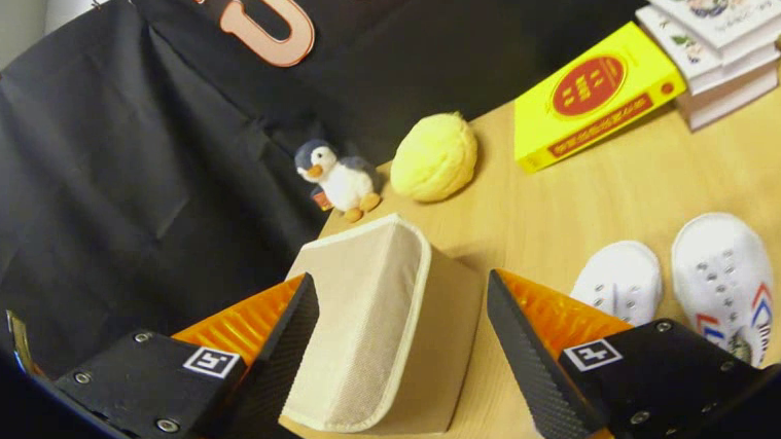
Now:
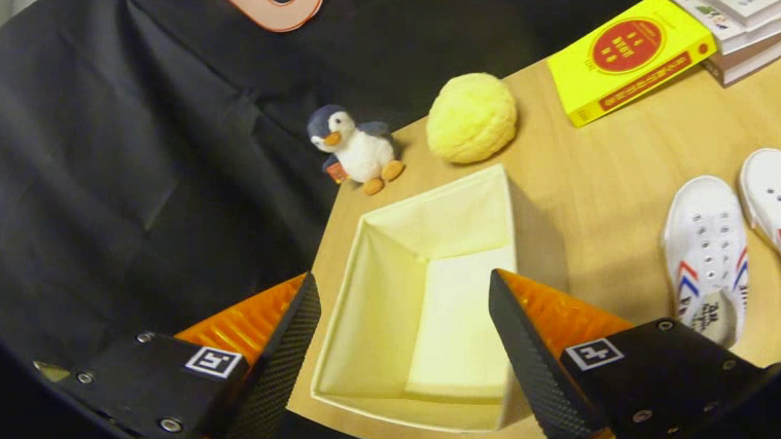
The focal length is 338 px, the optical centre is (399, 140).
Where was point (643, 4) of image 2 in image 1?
[614, 37]
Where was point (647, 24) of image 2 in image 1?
[613, 60]
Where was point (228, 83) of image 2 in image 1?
[241, 110]
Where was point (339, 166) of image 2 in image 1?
[323, 195]
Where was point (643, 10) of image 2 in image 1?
[613, 44]
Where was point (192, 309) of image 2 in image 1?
[193, 312]
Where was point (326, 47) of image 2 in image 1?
[324, 81]
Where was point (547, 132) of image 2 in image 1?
[502, 176]
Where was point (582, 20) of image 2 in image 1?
[560, 52]
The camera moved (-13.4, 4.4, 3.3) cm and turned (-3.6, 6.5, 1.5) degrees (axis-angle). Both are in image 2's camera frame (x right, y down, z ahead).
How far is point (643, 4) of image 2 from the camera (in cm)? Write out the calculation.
Match in image 1: (614, 37)
Lens distortion: too large to triangulate
Estimated depth ≈ 43.4 cm
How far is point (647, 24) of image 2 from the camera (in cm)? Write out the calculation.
Match in image 1: (613, 60)
Lens distortion: too large to triangulate
Estimated depth ≈ 40.7 cm
